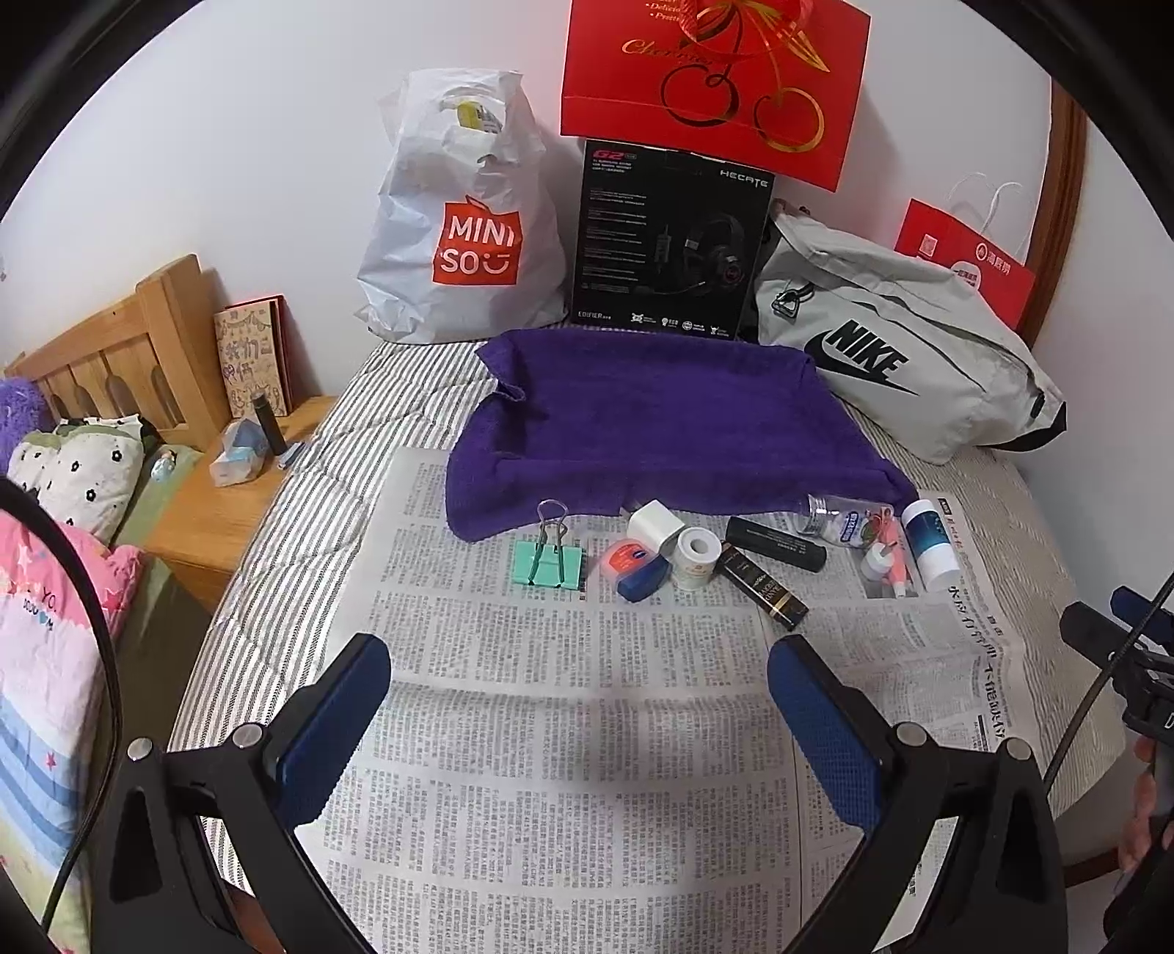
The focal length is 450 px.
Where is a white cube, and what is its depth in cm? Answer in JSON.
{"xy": [655, 524], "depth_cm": 28.9}
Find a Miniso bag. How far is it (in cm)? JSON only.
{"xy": [461, 220], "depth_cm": 36.6}
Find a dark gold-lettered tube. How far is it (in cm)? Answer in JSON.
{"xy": [761, 595], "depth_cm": 27.1}
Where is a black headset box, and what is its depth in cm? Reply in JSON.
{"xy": [673, 241], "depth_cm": 43.6}
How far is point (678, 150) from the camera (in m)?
0.354
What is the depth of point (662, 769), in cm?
19.7
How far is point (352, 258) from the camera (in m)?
0.542
